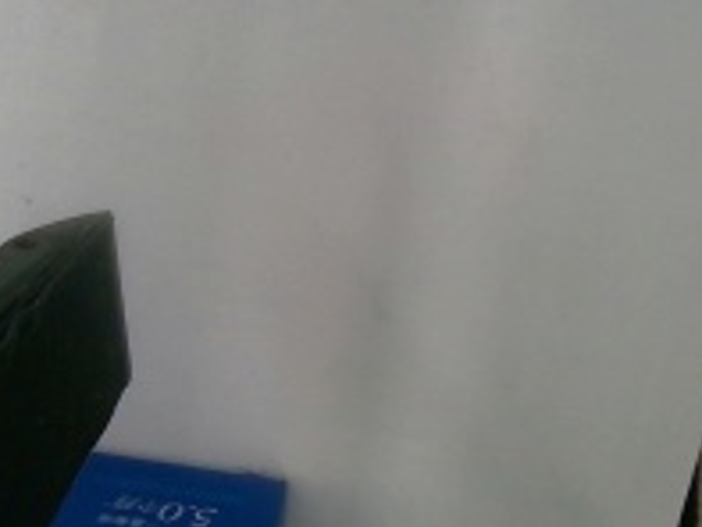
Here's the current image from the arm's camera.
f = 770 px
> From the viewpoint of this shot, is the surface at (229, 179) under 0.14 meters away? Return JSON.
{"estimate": false}
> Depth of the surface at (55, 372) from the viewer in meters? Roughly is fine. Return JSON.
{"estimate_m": 0.08}
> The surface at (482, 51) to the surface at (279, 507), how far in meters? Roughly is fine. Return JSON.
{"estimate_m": 0.16}
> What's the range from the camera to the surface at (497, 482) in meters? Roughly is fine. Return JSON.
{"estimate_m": 0.27}
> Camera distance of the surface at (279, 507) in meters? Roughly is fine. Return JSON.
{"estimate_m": 0.26}
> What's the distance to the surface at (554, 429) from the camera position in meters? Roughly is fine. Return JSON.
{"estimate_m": 0.26}
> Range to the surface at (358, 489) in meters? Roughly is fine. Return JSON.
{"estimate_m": 0.27}
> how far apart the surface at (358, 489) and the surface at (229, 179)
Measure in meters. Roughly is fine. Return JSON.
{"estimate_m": 0.12}
